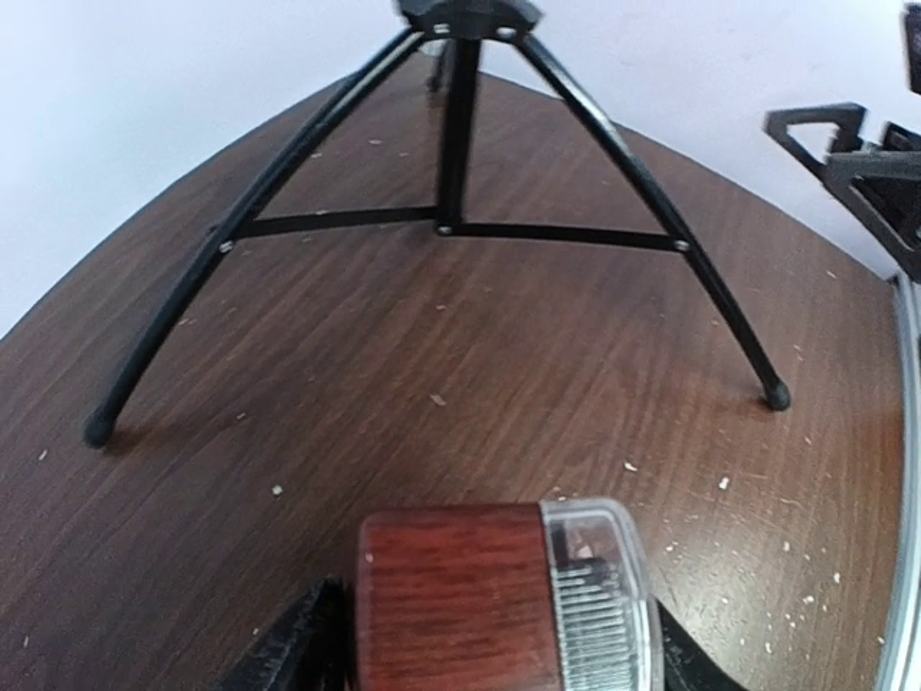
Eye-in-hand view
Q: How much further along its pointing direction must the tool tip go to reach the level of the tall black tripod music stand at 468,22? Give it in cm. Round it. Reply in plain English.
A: Looking down the gripper's axis, the fingertips are behind the tall black tripod music stand at 468,22 by 18cm.
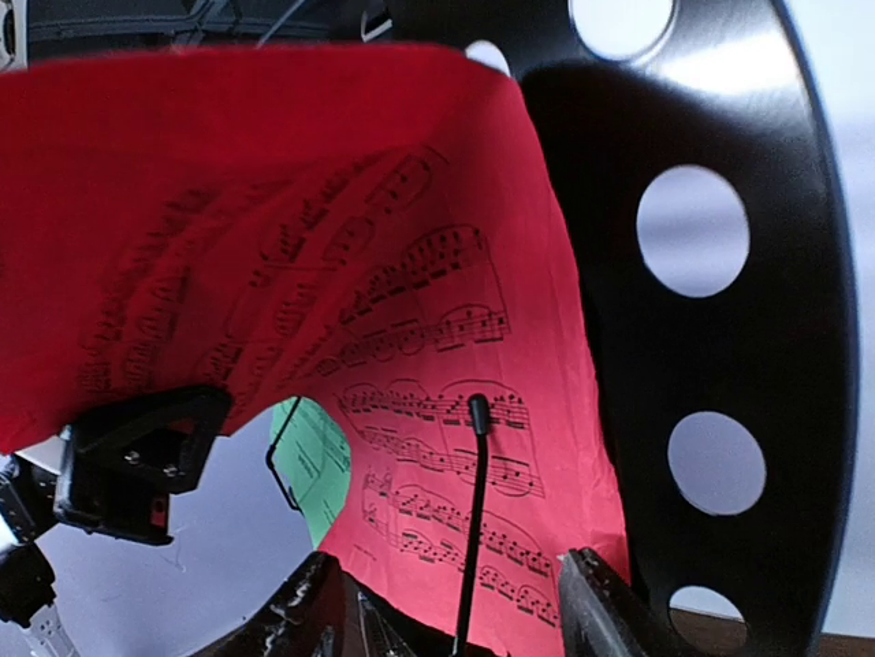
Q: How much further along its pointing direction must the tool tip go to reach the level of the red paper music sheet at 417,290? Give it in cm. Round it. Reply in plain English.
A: Looking down the gripper's axis, the fingertips are behind the red paper music sheet at 417,290 by 7cm.
